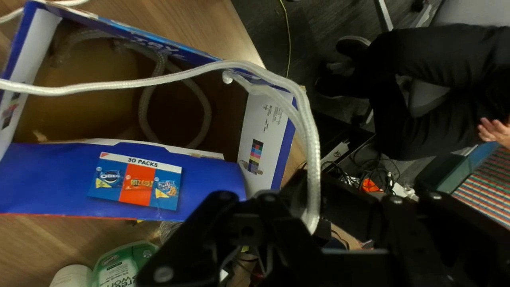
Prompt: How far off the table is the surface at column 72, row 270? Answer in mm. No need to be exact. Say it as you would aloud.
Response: eighteen millimetres

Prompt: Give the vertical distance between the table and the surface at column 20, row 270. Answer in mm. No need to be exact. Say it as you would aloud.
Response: zero millimetres

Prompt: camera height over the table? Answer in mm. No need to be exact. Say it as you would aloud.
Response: four hundred seventy-nine millimetres

